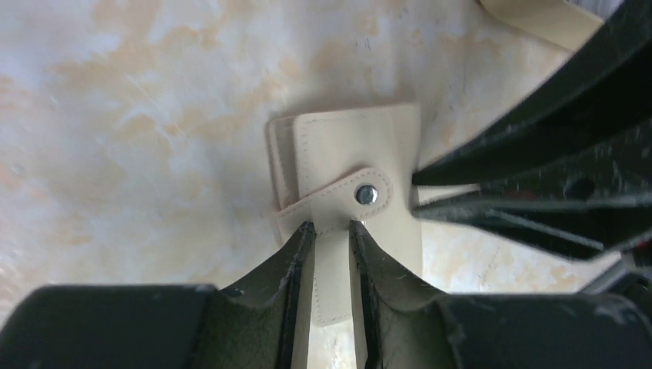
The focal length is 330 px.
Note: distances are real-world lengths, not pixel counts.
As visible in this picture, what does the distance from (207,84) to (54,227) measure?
0.243 ft

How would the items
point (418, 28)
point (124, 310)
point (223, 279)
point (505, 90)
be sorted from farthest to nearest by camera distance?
point (505, 90), point (418, 28), point (223, 279), point (124, 310)

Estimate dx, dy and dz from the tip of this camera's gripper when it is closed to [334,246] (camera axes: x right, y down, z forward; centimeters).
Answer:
(0.1, 1.0, 0.6)

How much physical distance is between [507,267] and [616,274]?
0.210 metres

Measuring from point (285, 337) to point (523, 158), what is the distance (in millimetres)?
127

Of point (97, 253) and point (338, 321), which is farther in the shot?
point (338, 321)

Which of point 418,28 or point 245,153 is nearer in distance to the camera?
point 245,153

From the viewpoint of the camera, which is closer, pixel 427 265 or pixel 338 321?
pixel 338 321

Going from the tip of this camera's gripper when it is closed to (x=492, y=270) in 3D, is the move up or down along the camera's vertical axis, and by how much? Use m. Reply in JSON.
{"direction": "down", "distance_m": 0.046}

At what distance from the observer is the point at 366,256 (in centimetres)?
10.1

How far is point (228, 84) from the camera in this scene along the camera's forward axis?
13.2 cm

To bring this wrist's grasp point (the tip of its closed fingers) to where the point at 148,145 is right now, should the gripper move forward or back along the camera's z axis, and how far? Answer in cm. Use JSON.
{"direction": "back", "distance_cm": 2.6}

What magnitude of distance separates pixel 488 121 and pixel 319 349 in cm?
17.3

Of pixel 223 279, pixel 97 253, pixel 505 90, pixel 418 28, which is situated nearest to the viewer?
pixel 97 253

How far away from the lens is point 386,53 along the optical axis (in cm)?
16.4

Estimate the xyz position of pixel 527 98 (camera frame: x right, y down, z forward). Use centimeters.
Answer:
(7.9, -3.5, 13.3)

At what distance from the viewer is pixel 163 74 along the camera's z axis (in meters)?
0.120

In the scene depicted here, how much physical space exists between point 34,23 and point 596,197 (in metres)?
0.179

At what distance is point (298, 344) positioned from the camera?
0.328ft

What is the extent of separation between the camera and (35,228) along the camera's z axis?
4.41 inches

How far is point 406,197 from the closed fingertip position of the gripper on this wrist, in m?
0.046

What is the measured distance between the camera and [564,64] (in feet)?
0.396

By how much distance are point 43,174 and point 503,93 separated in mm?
238

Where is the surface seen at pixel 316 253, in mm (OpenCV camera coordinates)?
(-7, 32, 155)

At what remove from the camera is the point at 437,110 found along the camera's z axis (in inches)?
7.41

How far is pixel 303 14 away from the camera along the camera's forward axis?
14.0cm

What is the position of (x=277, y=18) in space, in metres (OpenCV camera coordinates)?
(-0.022, -0.068, 0.135)
